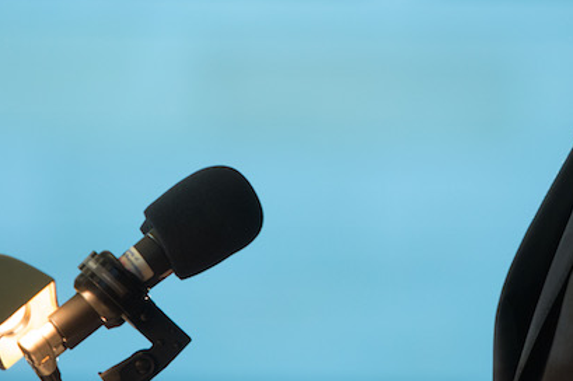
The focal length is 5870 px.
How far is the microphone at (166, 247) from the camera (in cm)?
322.3
